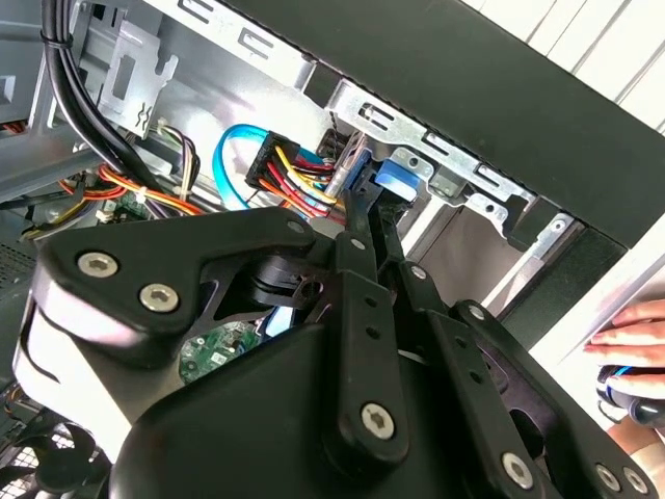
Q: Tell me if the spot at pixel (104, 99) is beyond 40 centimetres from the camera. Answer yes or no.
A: no
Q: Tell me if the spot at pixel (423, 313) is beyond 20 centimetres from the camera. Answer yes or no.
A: no
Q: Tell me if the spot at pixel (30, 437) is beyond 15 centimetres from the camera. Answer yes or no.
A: yes
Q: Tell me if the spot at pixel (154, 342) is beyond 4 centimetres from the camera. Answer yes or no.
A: yes
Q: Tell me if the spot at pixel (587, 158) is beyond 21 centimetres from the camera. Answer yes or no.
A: no
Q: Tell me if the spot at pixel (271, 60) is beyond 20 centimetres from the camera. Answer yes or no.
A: no
